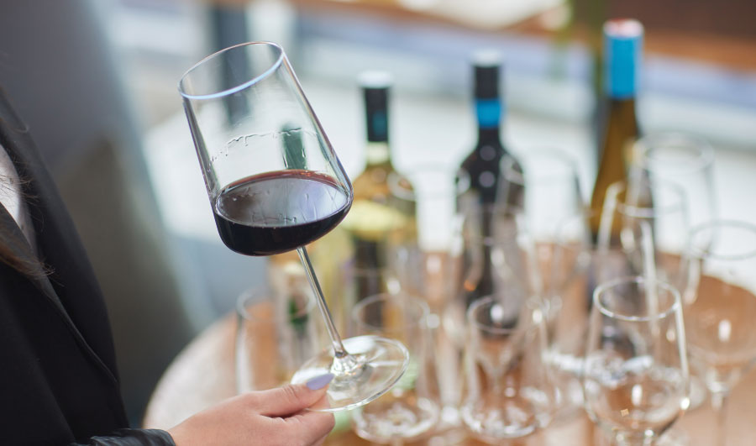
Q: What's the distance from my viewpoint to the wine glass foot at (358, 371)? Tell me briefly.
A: Approximately 97.8 cm.
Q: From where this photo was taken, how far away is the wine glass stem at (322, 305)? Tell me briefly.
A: About 94.7 cm.
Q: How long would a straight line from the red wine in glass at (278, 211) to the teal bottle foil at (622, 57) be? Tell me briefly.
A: ~49.0 cm
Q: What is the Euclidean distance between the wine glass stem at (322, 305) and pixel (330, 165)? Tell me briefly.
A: I'd say 11.3 cm.
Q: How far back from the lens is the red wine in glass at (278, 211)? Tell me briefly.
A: About 88.2 cm.
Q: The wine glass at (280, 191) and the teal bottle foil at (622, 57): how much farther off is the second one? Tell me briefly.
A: Around 36.6 cm deeper.
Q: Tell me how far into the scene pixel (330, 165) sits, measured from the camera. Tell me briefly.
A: I'd estimate 88.8 cm.
